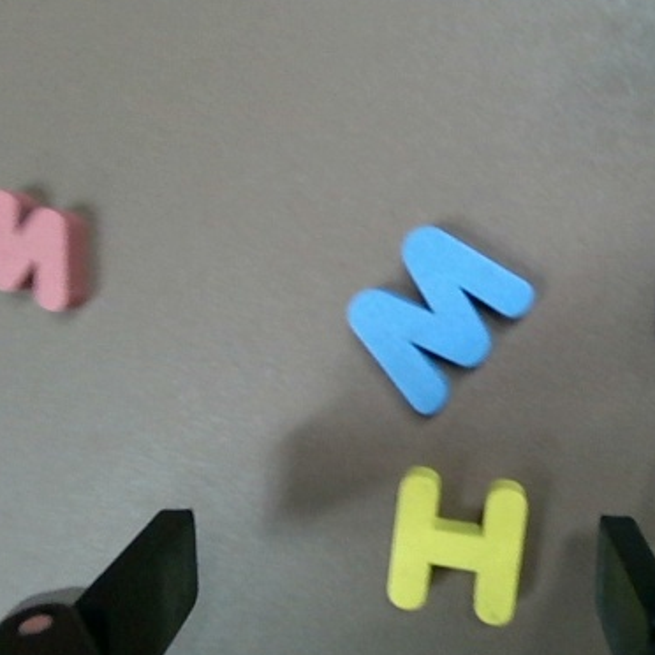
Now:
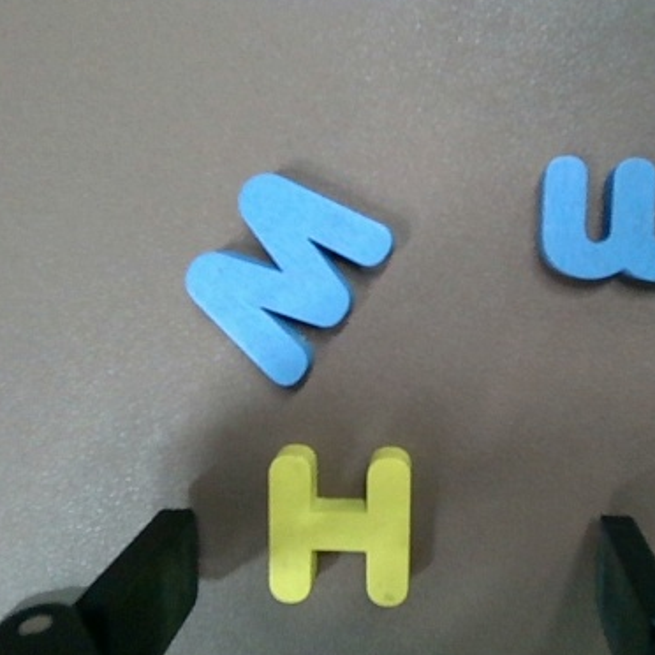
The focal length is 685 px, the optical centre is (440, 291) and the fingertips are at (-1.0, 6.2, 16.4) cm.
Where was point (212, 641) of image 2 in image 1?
[324, 637]
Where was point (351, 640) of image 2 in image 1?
[453, 651]
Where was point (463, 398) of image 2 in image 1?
[579, 444]
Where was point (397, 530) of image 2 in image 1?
[508, 555]
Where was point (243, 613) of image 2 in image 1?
[358, 613]
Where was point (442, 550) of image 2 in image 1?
[547, 579]
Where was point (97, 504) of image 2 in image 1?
[242, 498]
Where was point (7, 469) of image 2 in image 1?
[171, 456]
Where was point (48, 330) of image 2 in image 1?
[220, 340]
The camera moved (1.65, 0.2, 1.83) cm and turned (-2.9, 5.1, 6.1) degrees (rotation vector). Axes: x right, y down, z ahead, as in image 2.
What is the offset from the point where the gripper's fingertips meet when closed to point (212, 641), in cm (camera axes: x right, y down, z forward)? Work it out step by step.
Match in image 1: (324, 637)
Lens distortion: small
With the camera's turn undone = (324, 637) rotated by (2.9, -5.1, -6.1) degrees = (300, 613)
Shift in x = 300 - 212 = 88 px
Pixels from centre = 300 - 440 = -140 px
Depth = (focal length * move right - pixels from centre * move ahead) / shift = (685 * 1.65 - (-140) * 1.83) / 88 = (1130.25 - (-256.2)) / 88 = 1386.45 / 88 = 15.8 cm
Right of the camera = (x - centre x) * depth / focal length = (212 - 440) * 15.8 / 685 = -5.3 cm
Down from the camera = (y - centre y) * depth / focal length = (641 - 291) * 15.8 / 685 = 8.1 cm
Offset = (right, down, depth) - fingertips = (-5.3, 8.1, 15.8) - (-1.0, 6.2, 16.4) = (-4.3, 1.9, -0.6) cm
Is that point where the fingertips would close? no
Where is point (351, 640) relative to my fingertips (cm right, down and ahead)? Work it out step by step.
Match in image 1: (453, 651)
Lens distortion: small
With the camera's turn undone = (453, 651) rotated by (2.9, -5.1, -6.1) degrees = (428, 608)
Shift in x = 428 - 351 = 77 px
Pixels from centre = 428 - 440 = -12 px
Depth = (focal length * move right - pixels from centre * move ahead) / shift = (685 * 1.65 - (-12) * 1.83) / 77 = (1130.25 - (-21.96)) / 77 = 1152.21 / 77 = 15.0 cm
Right of the camera = (x - centre x) * depth / focal length = (351 - 440) * 15.0 / 685 = -1.9 cm
Down from the camera = (y - centre y) * depth / focal length = (640 - 291) * 15.0 / 685 = 7.6 cm
Offset = (right, down, depth) - fingertips = (-1.9, 7.6, 15.0) - (-1.0, 6.2, 16.4) = (-0.9, 1.4, -1.4) cm
Is that point where the fingertips would close? maybe
